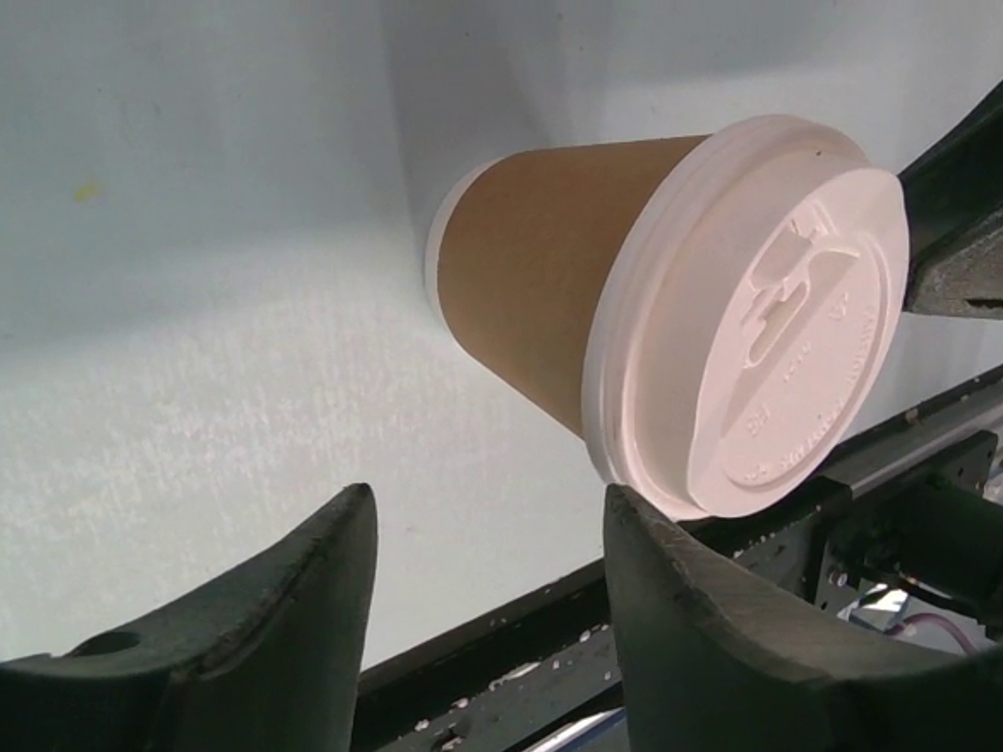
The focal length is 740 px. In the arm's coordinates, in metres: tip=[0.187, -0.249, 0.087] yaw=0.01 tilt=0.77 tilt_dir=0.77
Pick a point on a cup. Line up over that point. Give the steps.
Cup: at (666, 274)
Spot straight below the gripper: (326, 390)
Offset right in the picture ≈ 0.028 m
Offset up in the picture ≈ 0.046 m
Picture right, in the arm's axes = (cos(yaw), sin(yaw)) = (cos(0.01), sin(0.01)) = (1.000, 0.010)
Picture up, in the arm's axes = (-sin(yaw), cos(yaw)) = (-0.010, 1.000)
Move = offset right × picture right + offset up × picture up = 0.028 × (1.000, 0.010) + 0.046 × (-0.010, 1.000) = (0.028, 0.046) m
Target = tip + move = (0.187, -0.249) + (0.028, 0.046) = (0.215, -0.203) m
Length of the move = √(0.028² + 0.046²) = 0.054 m
Lined up already (within 0.02 m)? 0.054 ≥ 0.02, so no
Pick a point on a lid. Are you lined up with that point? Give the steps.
Lid: at (746, 316)
Spot straight below the gripper: (326, 390)
Offset right in the picture ≈ 0.042 m
Offset up in the picture ≈ 0.038 m
Picture right, in the arm's axes = (cos(yaw), sin(yaw)) = (cos(0.01), sin(0.01)) = (1.000, 0.010)
Picture up, in the arm's axes = (-sin(yaw), cos(yaw)) = (-0.010, 1.000)
Move = offset right × picture right + offset up × picture up = 0.042 × (1.000, 0.010) + 0.038 × (-0.010, 1.000) = (0.042, 0.038) m
Target = tip + move = (0.187, -0.249) + (0.042, 0.038) = (0.229, -0.211) m
Length of the move = √(0.042² + 0.038²) = 0.057 m
Lined up (within 0.02 m)? 0.057 ≥ 0.02, so no
